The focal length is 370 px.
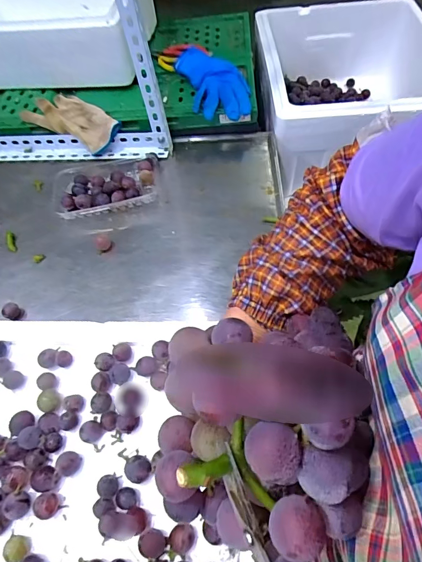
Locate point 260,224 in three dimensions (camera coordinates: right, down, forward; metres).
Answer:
(0.080, -0.091, 0.597)

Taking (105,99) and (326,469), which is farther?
(105,99)

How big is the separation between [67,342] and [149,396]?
0.438ft

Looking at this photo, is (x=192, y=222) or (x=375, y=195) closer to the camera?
(x=375, y=195)

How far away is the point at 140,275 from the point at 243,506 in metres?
0.414

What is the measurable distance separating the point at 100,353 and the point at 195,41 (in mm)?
715

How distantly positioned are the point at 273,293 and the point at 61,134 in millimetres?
578

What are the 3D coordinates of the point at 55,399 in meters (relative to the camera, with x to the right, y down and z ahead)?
(-0.184, 0.140, 0.439)

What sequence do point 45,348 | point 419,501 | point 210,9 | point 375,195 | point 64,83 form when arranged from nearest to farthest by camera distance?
point 419,501, point 375,195, point 45,348, point 64,83, point 210,9

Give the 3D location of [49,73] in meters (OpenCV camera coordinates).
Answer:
(-0.328, -0.422, 0.756)

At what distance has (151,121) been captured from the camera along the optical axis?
0.676 meters

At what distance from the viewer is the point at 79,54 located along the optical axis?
689 millimetres

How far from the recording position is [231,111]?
67.0cm

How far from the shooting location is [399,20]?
0.826m

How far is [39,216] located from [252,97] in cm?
43.1

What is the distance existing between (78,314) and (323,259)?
13.97 inches

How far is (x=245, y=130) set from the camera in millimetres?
698

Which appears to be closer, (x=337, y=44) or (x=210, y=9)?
(x=337, y=44)

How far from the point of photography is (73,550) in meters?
0.373

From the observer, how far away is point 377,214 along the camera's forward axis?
287 millimetres

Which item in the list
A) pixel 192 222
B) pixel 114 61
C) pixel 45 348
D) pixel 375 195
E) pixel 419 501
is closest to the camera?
pixel 419 501

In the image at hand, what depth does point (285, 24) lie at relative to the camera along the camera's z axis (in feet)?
2.777

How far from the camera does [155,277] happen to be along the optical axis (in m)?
0.558
